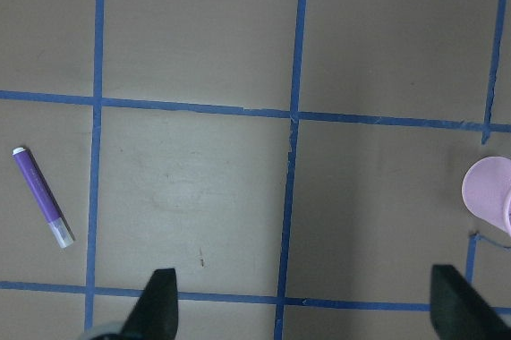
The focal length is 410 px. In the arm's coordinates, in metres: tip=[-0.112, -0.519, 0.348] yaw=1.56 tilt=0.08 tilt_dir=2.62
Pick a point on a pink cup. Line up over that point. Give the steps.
Pink cup: at (508, 192)
Spot straight below the gripper: (270, 160)
Gap right in the image ≈ 0.239 m
Gap up in the image ≈ -0.026 m
Image right, in the arm's axes = (cos(yaw), sin(yaw)) = (cos(1.56), sin(1.56)) = (0.011, 1.000)
Image up, in the arm's axes = (-sin(yaw), cos(yaw)) = (-1.000, 0.011)
Move = gap right * image right + gap up * image up = 0.239 * (0.011, 1.000) + (-0.026) * (-1.000, 0.011) = (0.029, 0.239) m
Goal = tip + move = (-0.112, -0.519) + (0.029, 0.239) = (-0.083, -0.280) m
Length of the move = sqrt(0.029^2 + 0.239^2) = 0.241 m
Lined up already (within 0.02 m)? 0.241 >= 0.02, so no
